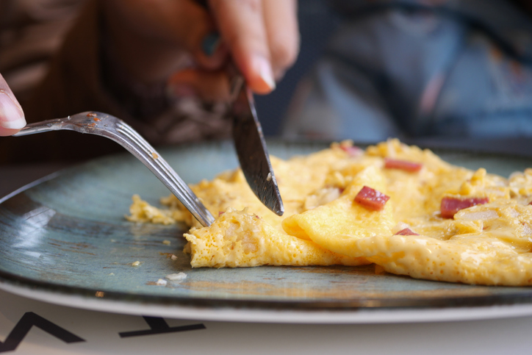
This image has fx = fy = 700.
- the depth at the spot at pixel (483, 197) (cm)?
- 29.5 cm
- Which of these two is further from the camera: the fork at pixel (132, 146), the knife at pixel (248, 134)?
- The knife
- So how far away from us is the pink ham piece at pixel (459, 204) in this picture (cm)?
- 29.2 cm
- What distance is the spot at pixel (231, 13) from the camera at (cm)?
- 39.1 cm
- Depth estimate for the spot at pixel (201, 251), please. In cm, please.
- 25.8 cm
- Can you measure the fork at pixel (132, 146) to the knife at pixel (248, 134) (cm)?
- 7.6 cm
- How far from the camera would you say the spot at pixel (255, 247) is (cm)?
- 26.4 cm
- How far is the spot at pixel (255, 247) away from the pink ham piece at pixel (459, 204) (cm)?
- 9.0 cm
